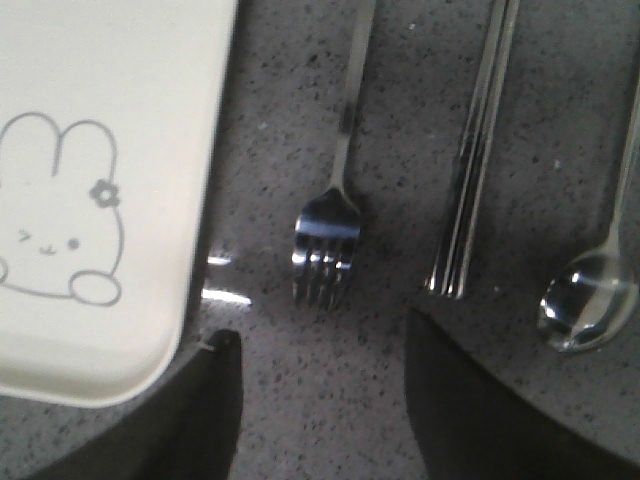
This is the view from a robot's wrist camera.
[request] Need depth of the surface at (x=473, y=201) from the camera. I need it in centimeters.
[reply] 20.1 cm.
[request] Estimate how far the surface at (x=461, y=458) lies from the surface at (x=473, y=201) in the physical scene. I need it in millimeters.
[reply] 137 mm.
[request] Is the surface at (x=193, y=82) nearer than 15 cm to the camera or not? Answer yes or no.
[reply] No.
